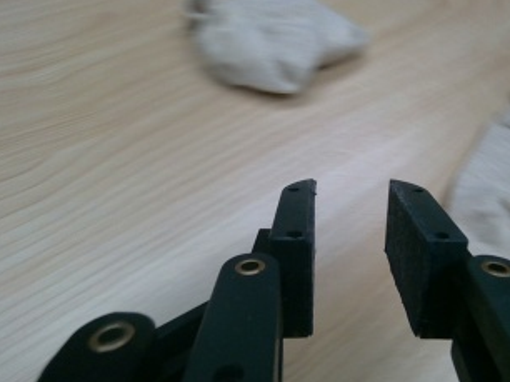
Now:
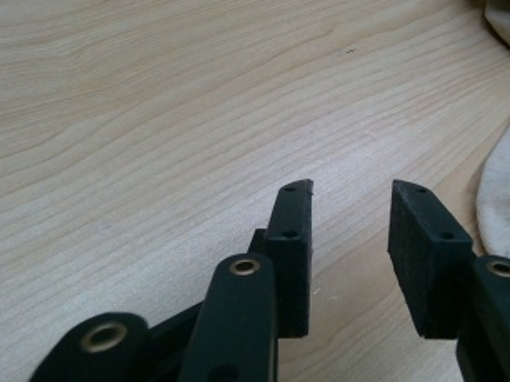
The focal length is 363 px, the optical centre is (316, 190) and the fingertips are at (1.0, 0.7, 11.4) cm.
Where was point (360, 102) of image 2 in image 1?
[336, 120]
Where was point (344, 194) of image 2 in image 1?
[320, 211]
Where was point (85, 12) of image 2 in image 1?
[70, 40]
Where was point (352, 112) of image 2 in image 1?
[327, 130]
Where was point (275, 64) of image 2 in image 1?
[255, 84]
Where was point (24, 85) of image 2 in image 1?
[10, 114]
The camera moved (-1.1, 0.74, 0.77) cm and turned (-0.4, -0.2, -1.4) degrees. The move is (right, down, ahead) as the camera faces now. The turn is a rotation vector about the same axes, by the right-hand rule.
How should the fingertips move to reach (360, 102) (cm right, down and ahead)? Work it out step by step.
Match in image 1: (336, 120)
Lens distortion: small
Corrected for the turn = (336, 120) rotated by (0.4, 0.2, 1.4) degrees = (339, 118)
Shift in x = 339 − 360 = -21 px
Pixels from centre = 339 − 316 = 23 px
Depth = (focal length × move right − pixels from centre × move ahead) ÷ shift = (363 × (-1.1) − 23 × 0.77) ÷ (-21) = (-399.3 − 17.71) ÷ (-21) = -417.01 ÷ (-21) = 19.9 cm
Right of the camera = (x − centre x) × depth ÷ focal length = (360 − 316) × 19.9 ÷ 363 = 2.4 cm
Down from the camera = (y − centre y) × depth ÷ focal length = (102 − 190) × 19.9 ÷ 363 = -4.8 cm
Offset = (right, down, depth) − fingertips = (2.4, -4.8, 19.9) − (1.0, 0.7, 11.4) = (1.4, -5.5, 8.5) cm
If I closed now, would that point be between the fingertips? no
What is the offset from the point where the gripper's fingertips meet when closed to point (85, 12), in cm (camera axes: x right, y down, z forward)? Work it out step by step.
Match in image 1: (70, 40)
Lens distortion: small
Corrected for the turn = (70, 40) rotated by (0.4, 0.2, 1.4) degrees = (75, 31)
Shift in y = 31 − 12 = 19 px
Pixels from centre = 31 − 190 = -159 px
Depth = (focal length × move down − pixels from centre × move ahead) ÷ shift = (363 × 0.74 − (-159) × 0.77) ÷ 19 = (268.62 − (-122.43)) ÷ 19 = 391.05 ÷ 19 = 20.6 cm
Right of the camera ≈ -13.3 cm
Down from the camera ≈ -10.2 cm
Offset = (right, down, depth) − fingertips = (-13.3, -10.2, 20.6) − (1.0, 0.7, 11.4) = (-14.3, -10.9, 9.2) cm
If I closed now, would that point be between the fingertips? no
